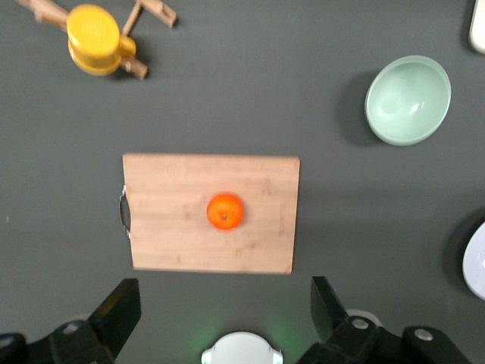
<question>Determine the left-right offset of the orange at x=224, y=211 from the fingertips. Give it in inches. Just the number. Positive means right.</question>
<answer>-1.0</answer>
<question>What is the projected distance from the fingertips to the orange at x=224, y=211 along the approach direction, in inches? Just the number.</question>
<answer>13.8</answer>
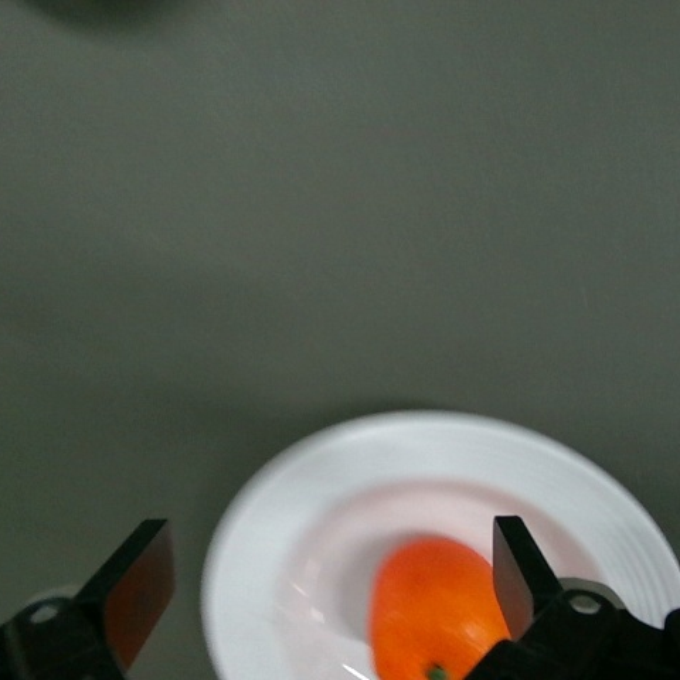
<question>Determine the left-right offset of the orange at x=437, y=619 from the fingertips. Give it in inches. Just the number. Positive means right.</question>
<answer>+1.5</answer>
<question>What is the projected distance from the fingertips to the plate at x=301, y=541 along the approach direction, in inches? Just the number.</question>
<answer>3.9</answer>
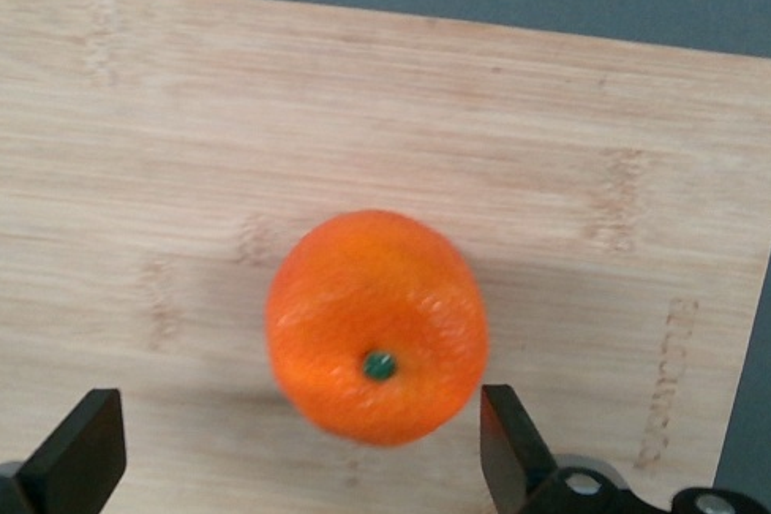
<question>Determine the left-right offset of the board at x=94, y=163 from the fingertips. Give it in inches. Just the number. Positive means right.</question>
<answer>-3.1</answer>
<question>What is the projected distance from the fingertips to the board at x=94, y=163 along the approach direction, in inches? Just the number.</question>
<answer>2.3</answer>
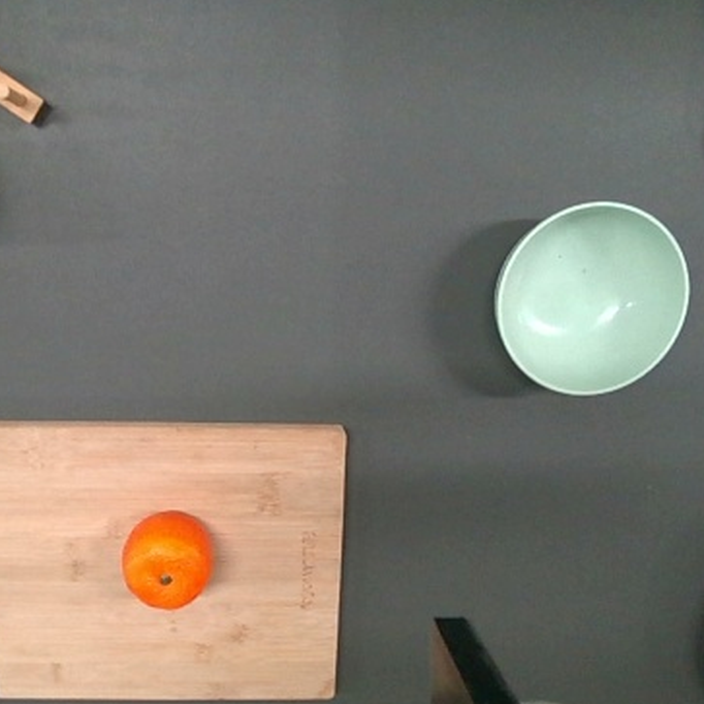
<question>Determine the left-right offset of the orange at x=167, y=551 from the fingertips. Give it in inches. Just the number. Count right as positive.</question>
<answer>-2.3</answer>
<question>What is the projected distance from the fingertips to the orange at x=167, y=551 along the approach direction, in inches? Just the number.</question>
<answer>14.6</answer>
